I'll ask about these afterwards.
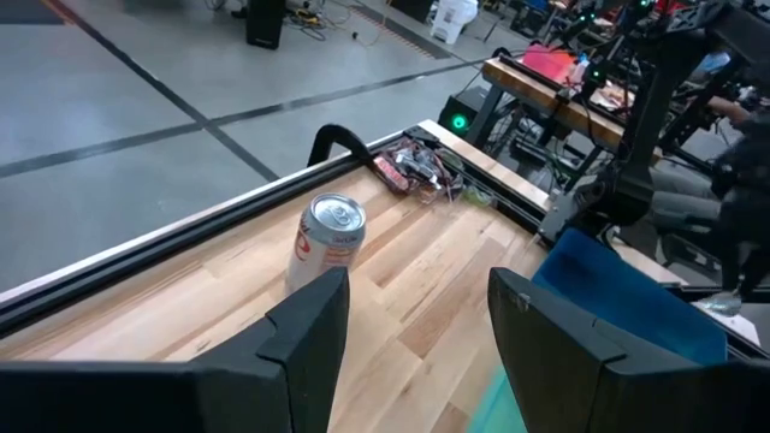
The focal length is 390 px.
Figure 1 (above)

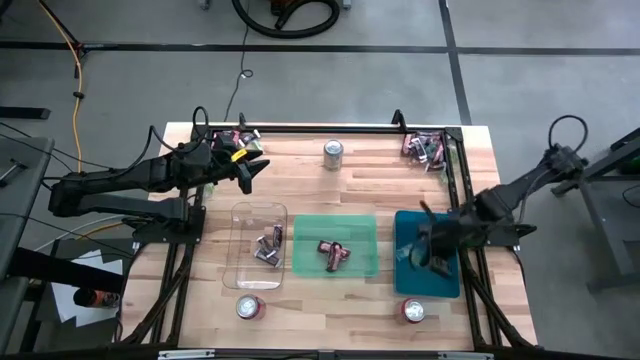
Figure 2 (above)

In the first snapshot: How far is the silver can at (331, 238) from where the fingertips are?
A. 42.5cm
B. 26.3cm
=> B.
